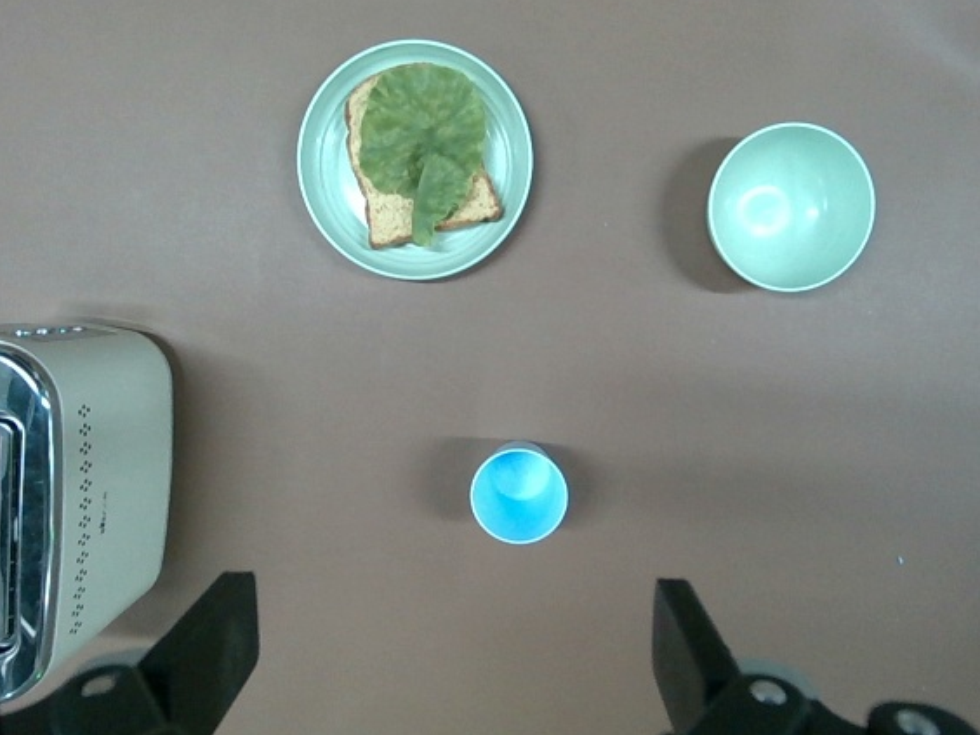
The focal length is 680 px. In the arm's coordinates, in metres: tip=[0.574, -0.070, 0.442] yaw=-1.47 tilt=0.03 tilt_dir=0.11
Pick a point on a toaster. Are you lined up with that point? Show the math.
Toaster: pixel (54, 412)
Where the gripper would land: (489, 402)
Gap right in the image ≈ -0.281 m
Gap up in the image ≈ 0.018 m
Image right, in the arm's axes = (cos(yaw), sin(yaw)) = (cos(-1.47), sin(-1.47)) = (0.101, -0.995)
Image up, in the arm's axes = (-sin(yaw), cos(yaw)) = (0.995, 0.101)
Move = gap right · image right + gap up · image up = -0.281 · (0.101, -0.995) + 0.018 · (0.995, 0.101) = (-0.010, 0.281) m
New position = tip + move = (0.574, -0.070) + (-0.010, 0.281) = (0.564, 0.211) m
Distance to move = √((-0.010)² + 0.281²) = 0.281 m
Lined up (within 0.02 m)? 0.281 ≥ 0.02, so no
